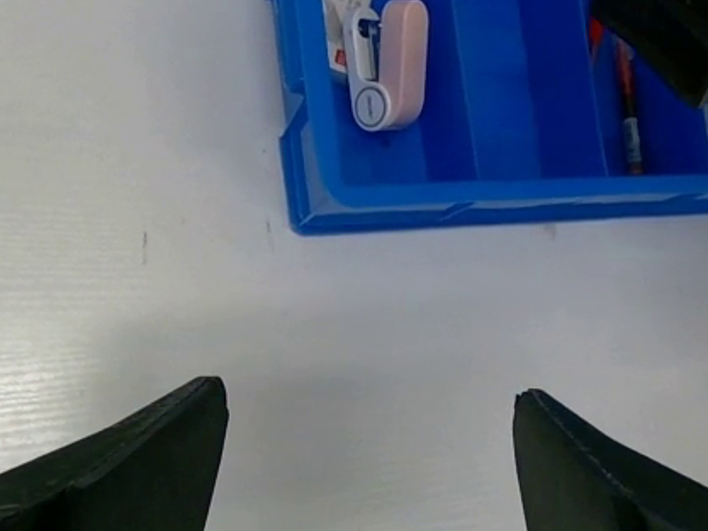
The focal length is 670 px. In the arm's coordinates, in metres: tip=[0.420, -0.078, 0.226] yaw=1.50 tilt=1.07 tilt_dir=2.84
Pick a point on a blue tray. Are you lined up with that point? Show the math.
Blue tray: at (515, 141)
Spot straight below the gripper: (225, 411)
Gap right in the image ≈ 0.170 m
Gap up in the image ≈ 0.170 m
Image right, in the arm's axes = (cos(yaw), sin(yaw)) = (cos(1.50), sin(1.50)) = (0.071, 0.997)
Image up, in the arm's axes = (-sin(yaw), cos(yaw)) = (-0.997, 0.071)
Move = gap right × image right + gap up × image up = 0.170 × (0.071, 0.997) + 0.170 × (-0.997, 0.071) = (-0.157, 0.182) m
Target = tip + move = (0.420, -0.078) + (-0.157, 0.182) = (0.263, 0.104) m
Length of the move = √((-0.157)² + 0.182²) = 0.240 m
Lined up (within 0.02 m)? 0.240 ≥ 0.02, so no
